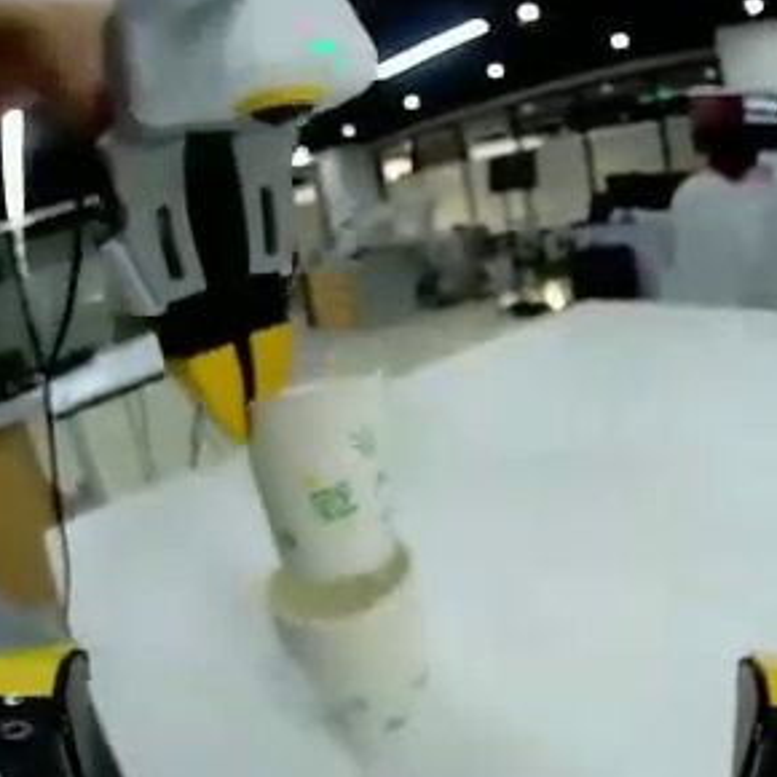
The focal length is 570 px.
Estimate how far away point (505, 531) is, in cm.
45.7
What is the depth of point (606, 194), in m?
4.636
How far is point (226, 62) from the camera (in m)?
0.123
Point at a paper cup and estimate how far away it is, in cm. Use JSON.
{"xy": [314, 448], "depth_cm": 22.5}
